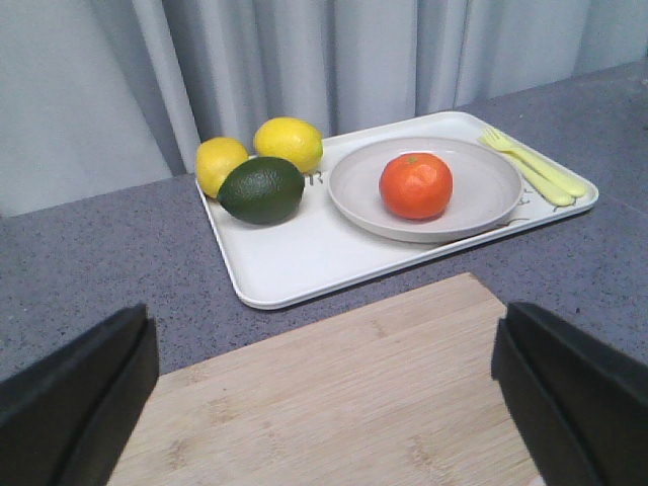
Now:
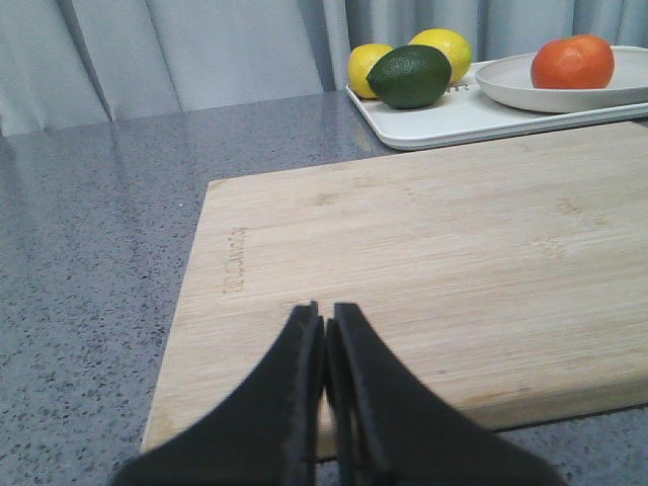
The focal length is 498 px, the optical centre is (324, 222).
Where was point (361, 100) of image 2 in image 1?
[213, 205]
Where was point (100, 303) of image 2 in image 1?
out of view
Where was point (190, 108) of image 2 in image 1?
[13, 212]
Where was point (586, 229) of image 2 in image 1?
out of view
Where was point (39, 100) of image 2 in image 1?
out of view
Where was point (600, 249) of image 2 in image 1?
out of view
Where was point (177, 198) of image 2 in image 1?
hidden
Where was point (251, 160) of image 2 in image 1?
hidden
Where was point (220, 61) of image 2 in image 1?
[40, 159]
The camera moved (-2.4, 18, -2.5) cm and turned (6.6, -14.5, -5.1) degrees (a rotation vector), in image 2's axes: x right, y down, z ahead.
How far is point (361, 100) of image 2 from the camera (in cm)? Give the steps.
Match in image 1: (213, 205)
Lens distortion: small
Without the rotation = (213, 205) rotated by (-6.6, 14.5, 5.1) degrees = (340, 258)
Parallax in y = 258 − 100 = 158 px
Pixels from centre = 258 − 222 = 36 px
Depth = (focal length × move down − pixels from centre × move ahead) / parallax = (498 × 18 − 36 × (-2.5)) / 158 = (8964 − (-90)) / 158 = 9054 / 158 = 57.3 cm
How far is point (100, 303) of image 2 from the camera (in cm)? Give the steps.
Match in image 1: out of view, so can't triangulate
Estimated depth ≈ 27.1 cm
